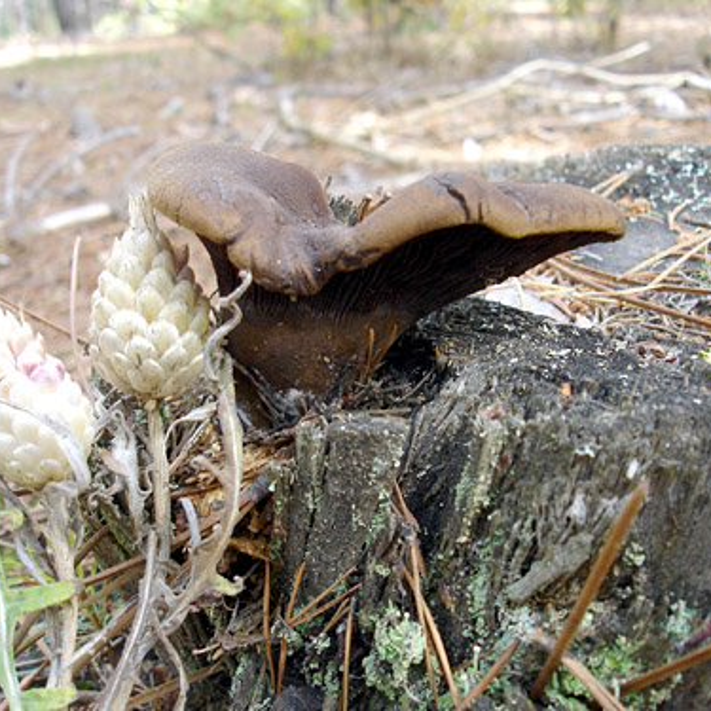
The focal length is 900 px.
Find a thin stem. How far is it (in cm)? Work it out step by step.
Location: (63, 575)
Edges: (59, 492), (67, 685)
Apparent size = sqrt((67 - 59)^2 + (685 - 492)^2) = 193 px
Real size ≈ 4.0 cm
Distance = focal length * real size / apparent size = 900 * 4.0 / 193 = 18.7 cm
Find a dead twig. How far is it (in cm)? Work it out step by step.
Location: (592, 584)
Edges: (533, 698), (645, 482)
Apparent size = sqrt((645 - 533)^2 + (698 - 482)^2) = 243 px
Real size ≈ 4.6 cm
Distance = focal length * real size / apparent size = 900 * 4.6 / 243 = 17.0 cm
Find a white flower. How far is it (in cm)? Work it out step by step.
Location: (146, 313)
Edges: (139, 196), (154, 399)
Apparent size = sqrt((154 - 139)^2 + (399 - 196)^2) = 204 px
Real size ≈ 4.4 cm
Distance = focal length * real size / apparent size = 900 * 4.4 / 204 = 19.4 cm
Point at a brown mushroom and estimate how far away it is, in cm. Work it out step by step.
Location: (364, 260)
Edges: (160, 211), (622, 234)
Apparent size = sqrt((622 - 160)^2 + (234 - 211)^2) = 463 px
Real size ≈ 10.7 cm
Distance = focal length * real size / apparent size = 900 * 10.7 / 463 = 20.8 cm
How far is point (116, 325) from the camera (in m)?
0.194
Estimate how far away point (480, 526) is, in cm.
20.6
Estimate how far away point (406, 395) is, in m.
0.231
